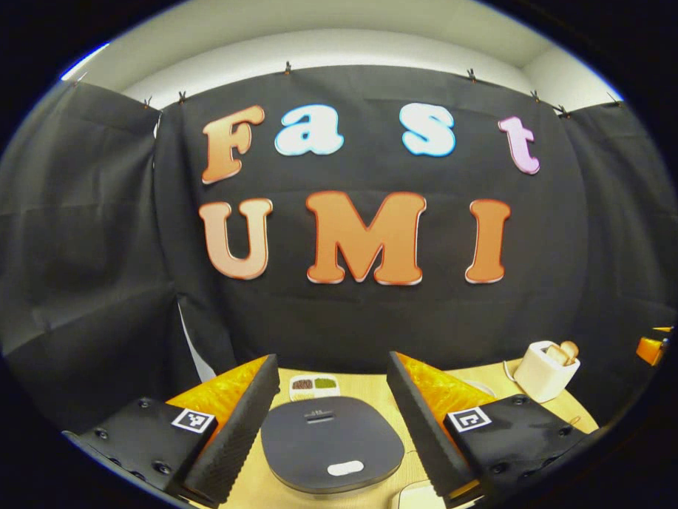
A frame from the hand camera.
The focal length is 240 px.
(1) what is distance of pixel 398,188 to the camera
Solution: Roughly 65 cm.
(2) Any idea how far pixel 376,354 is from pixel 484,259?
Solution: Straight line: 51 cm.
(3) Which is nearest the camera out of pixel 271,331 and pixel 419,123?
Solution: pixel 419,123
